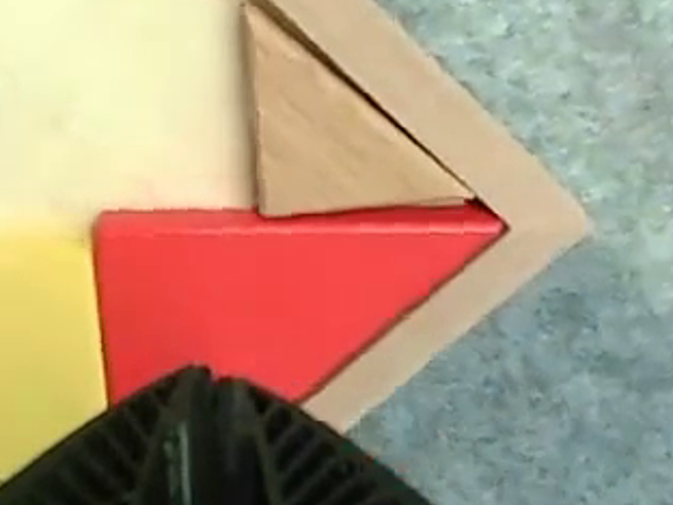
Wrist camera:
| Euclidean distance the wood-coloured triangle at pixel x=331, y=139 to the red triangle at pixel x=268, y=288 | 2.7 cm |
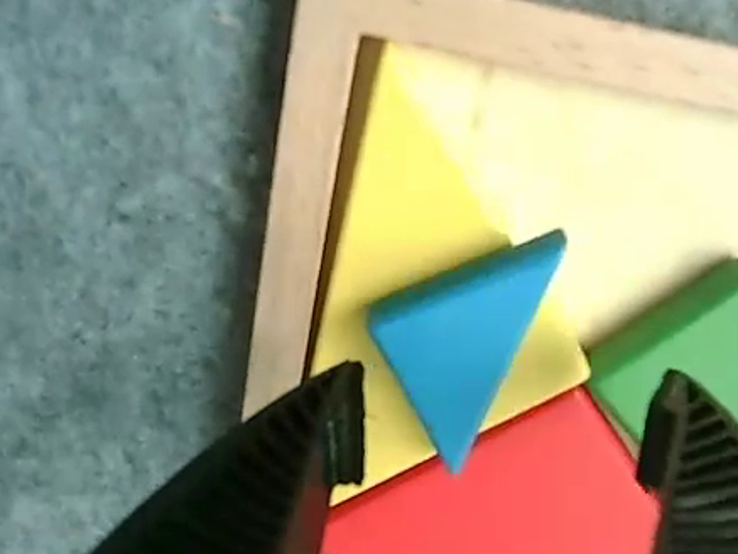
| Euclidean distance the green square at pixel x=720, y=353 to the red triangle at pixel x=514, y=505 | 4.8 cm |
